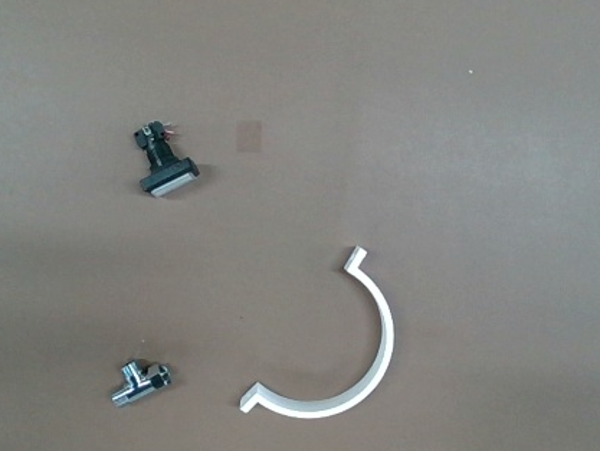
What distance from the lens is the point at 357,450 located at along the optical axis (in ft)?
1.820

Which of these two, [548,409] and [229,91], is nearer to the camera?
[229,91]

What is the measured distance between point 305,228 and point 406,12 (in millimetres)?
218

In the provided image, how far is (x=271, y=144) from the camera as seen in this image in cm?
53.0

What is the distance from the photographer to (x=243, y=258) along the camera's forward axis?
0.535 m

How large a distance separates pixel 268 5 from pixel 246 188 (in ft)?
0.549

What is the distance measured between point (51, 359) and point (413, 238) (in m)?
0.375

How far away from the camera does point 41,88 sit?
1.686ft

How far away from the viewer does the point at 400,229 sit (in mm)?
543

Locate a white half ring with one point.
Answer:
[386, 343]

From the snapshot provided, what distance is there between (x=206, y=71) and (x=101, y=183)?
0.474 feet

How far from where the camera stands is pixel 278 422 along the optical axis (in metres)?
0.548

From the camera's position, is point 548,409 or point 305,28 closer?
point 305,28

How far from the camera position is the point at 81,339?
1.739 feet

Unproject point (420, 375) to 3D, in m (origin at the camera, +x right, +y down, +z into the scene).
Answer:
(0.119, 0.149, 0.554)

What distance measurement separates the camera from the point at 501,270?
55.2 cm

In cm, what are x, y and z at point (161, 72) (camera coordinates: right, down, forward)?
(-12.9, -14.1, 52.0)

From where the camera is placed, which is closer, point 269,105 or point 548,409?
point 269,105
